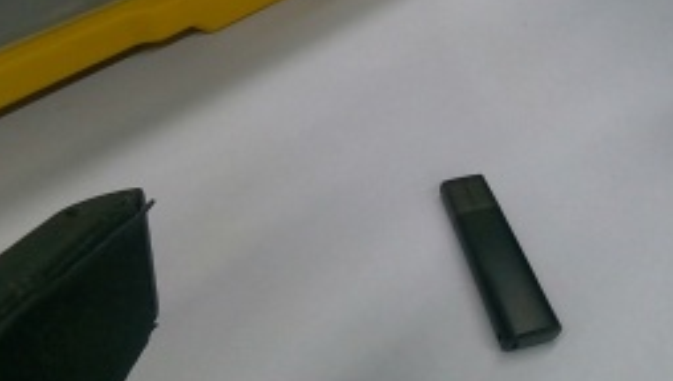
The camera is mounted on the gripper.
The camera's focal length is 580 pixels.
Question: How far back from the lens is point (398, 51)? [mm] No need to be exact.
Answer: 250

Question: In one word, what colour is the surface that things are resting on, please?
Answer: White

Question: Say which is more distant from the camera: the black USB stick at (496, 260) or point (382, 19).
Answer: point (382, 19)

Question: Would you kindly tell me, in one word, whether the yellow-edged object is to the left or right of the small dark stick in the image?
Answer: Left

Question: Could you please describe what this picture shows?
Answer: A small black stick-shaped object, which looks like a USB stick, lies on a plain pale surface, with a dark gripper finger at the lower left and part of a yellow-edged object at the upper left.

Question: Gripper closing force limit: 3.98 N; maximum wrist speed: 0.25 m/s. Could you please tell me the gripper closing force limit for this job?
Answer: The gripper closing force limit is 3.98 N.

